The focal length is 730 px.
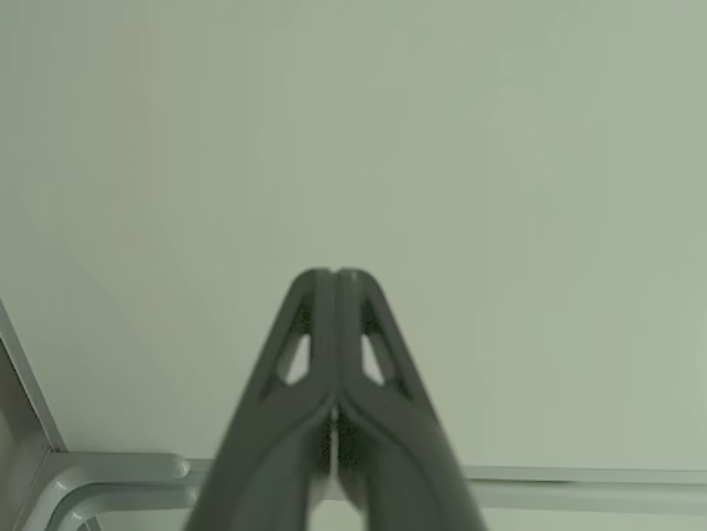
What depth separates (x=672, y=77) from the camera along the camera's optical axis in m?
0.557

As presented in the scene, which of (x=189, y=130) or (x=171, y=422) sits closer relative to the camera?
(x=189, y=130)

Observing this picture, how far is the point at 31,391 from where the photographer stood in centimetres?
82.2

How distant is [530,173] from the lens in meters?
0.618

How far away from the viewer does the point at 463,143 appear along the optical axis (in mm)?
607

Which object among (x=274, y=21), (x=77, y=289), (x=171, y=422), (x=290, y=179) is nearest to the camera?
(x=274, y=21)

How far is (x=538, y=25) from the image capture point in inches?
21.34

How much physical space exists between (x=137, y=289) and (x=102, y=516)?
1.284 ft

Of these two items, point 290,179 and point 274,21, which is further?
point 290,179

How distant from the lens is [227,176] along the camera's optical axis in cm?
64.0

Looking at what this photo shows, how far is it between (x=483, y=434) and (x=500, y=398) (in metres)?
0.061

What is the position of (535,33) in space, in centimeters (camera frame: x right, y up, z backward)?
(13.7, 17.5, -54.6)

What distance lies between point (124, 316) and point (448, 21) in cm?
44.0

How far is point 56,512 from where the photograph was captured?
888 mm

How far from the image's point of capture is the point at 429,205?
0.646 m

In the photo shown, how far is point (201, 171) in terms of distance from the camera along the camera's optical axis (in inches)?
25.10

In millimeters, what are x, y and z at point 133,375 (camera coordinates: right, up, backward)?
(-247, -123, -800)

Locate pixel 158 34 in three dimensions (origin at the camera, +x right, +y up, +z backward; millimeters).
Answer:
(-155, 185, -563)

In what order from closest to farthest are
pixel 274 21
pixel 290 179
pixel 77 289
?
1. pixel 274 21
2. pixel 290 179
3. pixel 77 289

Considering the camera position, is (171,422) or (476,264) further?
(171,422)

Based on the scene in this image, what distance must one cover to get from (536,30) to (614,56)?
0.063m

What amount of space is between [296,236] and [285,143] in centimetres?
9.7

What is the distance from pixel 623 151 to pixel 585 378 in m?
0.265
